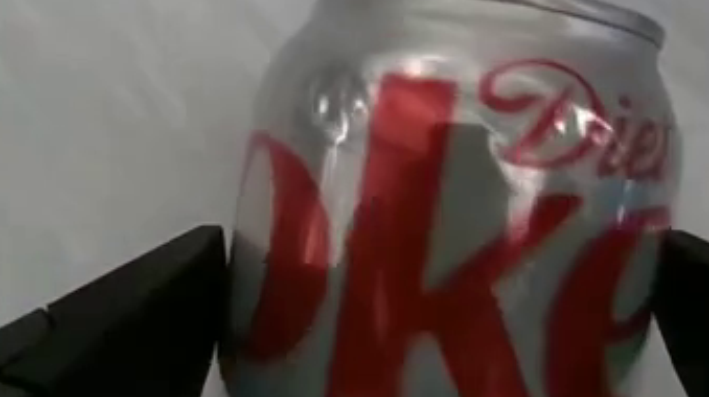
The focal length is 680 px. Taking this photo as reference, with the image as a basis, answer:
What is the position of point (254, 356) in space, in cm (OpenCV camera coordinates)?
(-1.4, 2.1, 9.5)

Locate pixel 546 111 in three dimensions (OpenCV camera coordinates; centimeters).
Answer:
(2.4, -1.1, 8.5)

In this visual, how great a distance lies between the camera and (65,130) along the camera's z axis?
0.151 metres

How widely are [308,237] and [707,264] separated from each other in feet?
0.176

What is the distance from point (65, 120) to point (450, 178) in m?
0.102

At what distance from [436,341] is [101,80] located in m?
0.101

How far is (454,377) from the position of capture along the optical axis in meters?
0.086

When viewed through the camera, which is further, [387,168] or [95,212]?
[95,212]

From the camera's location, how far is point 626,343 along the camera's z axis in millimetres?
93

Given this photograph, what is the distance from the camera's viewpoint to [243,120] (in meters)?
0.147

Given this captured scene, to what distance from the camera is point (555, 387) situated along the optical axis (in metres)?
0.088

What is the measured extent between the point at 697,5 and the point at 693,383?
0.081 metres

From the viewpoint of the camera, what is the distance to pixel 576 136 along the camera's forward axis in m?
0.085

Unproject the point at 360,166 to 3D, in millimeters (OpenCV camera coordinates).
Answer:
(1, -4, 87)

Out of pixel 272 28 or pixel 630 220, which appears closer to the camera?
pixel 630 220

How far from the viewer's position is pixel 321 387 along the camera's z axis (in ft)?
0.291

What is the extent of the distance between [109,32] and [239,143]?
0.037m

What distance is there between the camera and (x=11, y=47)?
0.490 feet

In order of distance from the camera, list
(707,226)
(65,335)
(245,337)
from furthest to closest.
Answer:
(707,226)
(245,337)
(65,335)

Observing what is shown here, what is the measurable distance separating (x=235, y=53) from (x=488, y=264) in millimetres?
84

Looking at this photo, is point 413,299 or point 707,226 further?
point 707,226

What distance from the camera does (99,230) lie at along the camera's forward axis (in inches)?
6.04

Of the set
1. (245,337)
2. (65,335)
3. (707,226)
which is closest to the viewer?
(65,335)
